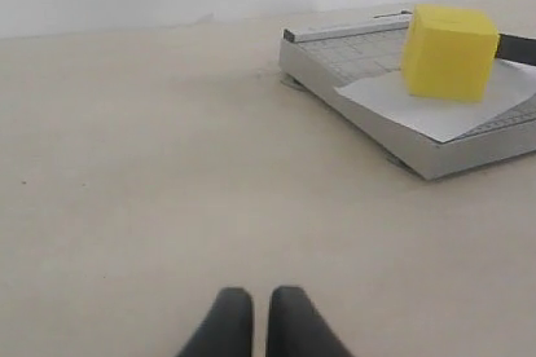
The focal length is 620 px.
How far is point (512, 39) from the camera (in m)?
0.595
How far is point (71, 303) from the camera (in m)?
0.354
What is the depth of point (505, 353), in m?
0.355
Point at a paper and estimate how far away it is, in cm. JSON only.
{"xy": [443, 119], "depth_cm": 50.2}
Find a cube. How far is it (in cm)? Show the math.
Position in the image: (452, 44)
Endpoints: (444, 99), (456, 8)
Size in pixels = √((456 - 444)² + (99 - 8)²) = 92 px
Actual size ≈ 8.0 cm
Depth = focal length × actual size / size in pixels = 620 × 8.0 / 92 = 53.9 cm
